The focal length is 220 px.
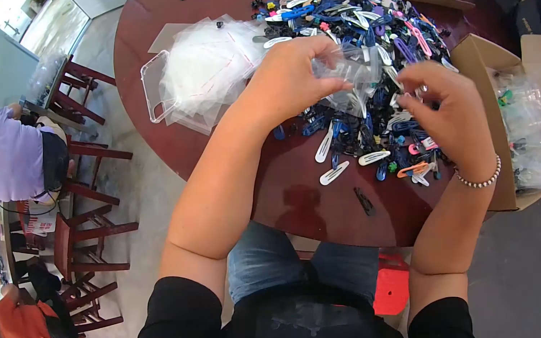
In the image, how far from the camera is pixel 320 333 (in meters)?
0.21

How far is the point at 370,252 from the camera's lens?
19.81 inches

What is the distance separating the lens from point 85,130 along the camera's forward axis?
1.28 metres

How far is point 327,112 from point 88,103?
2.18 meters

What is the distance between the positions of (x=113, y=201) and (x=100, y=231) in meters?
0.29

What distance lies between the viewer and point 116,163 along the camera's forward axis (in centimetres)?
123.9

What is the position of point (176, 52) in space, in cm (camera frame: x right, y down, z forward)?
(-17.1, -20.5, 32.8)

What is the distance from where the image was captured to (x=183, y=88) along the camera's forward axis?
318mm

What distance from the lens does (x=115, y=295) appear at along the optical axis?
1.11 meters

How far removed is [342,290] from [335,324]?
222mm

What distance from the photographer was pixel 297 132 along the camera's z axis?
312 millimetres

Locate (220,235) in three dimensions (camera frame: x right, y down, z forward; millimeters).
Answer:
(-61, 81, 256)

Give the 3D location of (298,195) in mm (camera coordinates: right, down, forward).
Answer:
(39, 36, 301)

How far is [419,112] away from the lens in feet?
0.58

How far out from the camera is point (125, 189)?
121.8cm

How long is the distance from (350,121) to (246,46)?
0.20 meters
